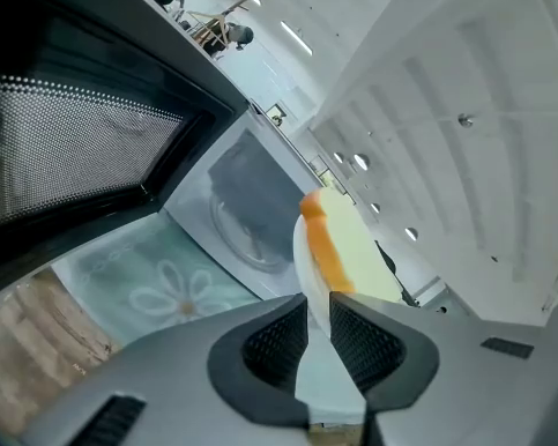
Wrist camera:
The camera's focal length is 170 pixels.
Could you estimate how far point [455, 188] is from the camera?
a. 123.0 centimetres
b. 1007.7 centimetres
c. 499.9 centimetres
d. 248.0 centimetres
d.
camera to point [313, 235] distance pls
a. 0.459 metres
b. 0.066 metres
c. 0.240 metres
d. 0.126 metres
d.
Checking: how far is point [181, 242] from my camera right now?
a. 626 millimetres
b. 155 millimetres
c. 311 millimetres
c.
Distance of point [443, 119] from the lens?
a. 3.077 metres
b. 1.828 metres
b.
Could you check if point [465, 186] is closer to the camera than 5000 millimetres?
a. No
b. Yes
b.
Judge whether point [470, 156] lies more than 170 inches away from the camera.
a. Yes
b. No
b.
